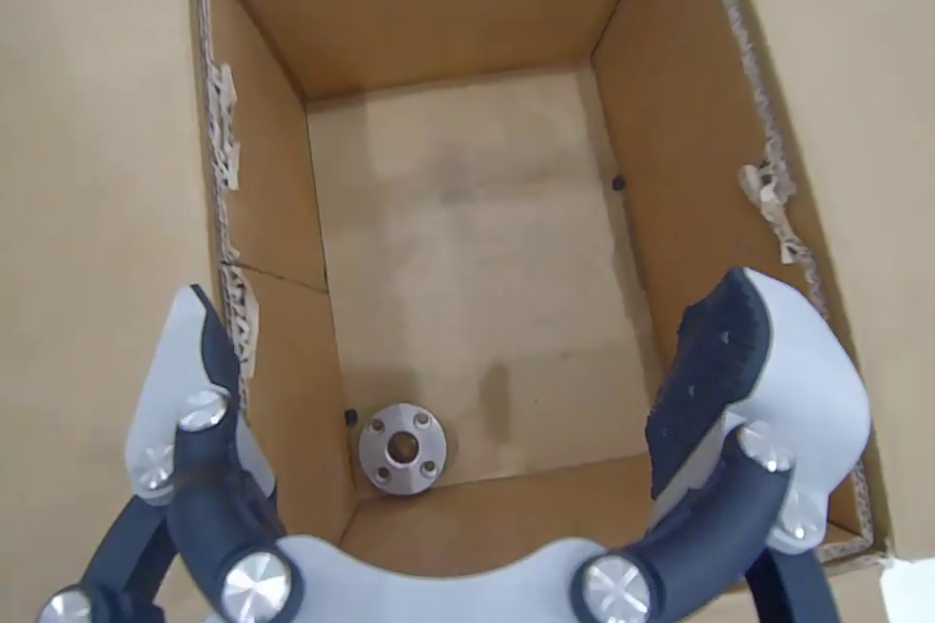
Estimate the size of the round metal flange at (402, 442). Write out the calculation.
Physical size: about 5.7 cm
Edge pixels: (402, 403), (402, 495)
Apparent size = 495 - 403 = 92 px
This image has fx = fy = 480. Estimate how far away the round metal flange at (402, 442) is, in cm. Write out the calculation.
Distance = focal length * physical size / apparent size = 480 * 5.7 / 92 = 29.7 cm
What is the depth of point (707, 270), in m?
0.25
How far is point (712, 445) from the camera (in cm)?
7.4
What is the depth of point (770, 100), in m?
0.19
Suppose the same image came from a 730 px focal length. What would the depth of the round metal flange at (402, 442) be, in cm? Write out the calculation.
Distance = focal length * physical size / apparent size = 730 * 5.7 / 92 = 45.2 cm
